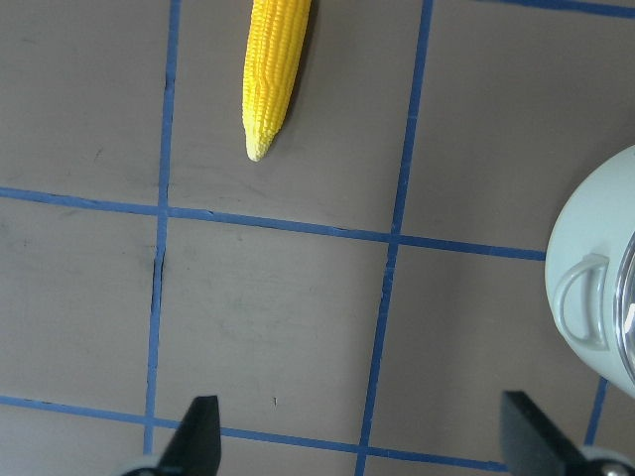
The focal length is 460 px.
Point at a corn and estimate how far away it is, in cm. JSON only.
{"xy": [279, 20], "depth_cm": 41.0}
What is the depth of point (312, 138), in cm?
45.9
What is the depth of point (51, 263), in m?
0.491
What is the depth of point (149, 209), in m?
0.477
